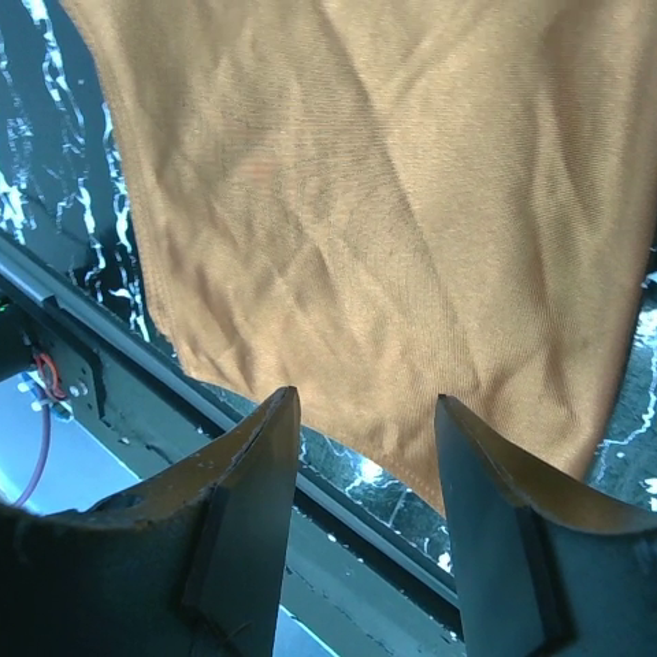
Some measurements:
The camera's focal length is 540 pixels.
Distance, please: fingertips to the large orange-brown soft cloth napkin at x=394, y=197. -> roughly 3.1 in
